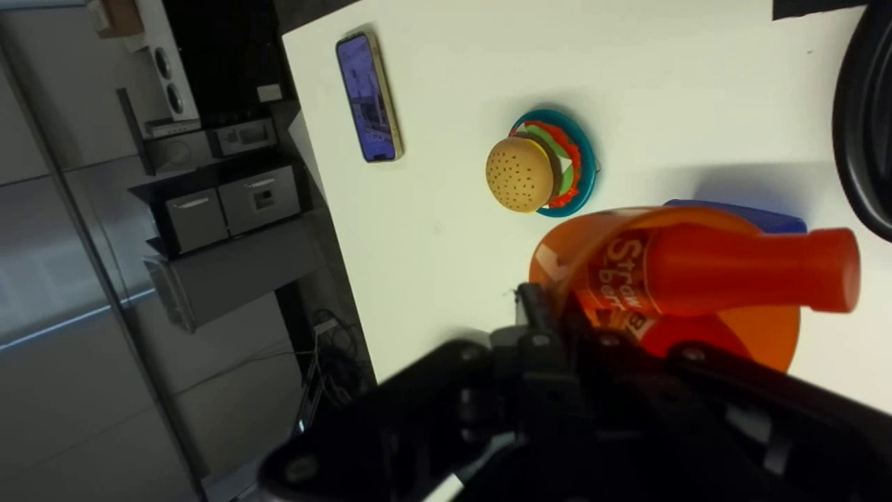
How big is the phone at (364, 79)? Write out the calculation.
Real size ≈ 14.6 cm
Opposite edges: (353, 34), (384, 161)
Size in the image = √((384 - 353)² + (161 - 34)²) = 131 px
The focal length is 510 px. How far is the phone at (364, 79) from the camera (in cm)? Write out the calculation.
Depth = focal length · real size / size in the image = 510 · 14.6 / 131 = 56.8 cm
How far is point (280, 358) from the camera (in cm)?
313.7
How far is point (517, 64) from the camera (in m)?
0.454
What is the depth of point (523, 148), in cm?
40.8
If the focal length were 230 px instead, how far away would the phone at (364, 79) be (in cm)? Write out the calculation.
Depth = focal length · real size / size in the image = 230 · 14.6 / 131 = 25.6 cm
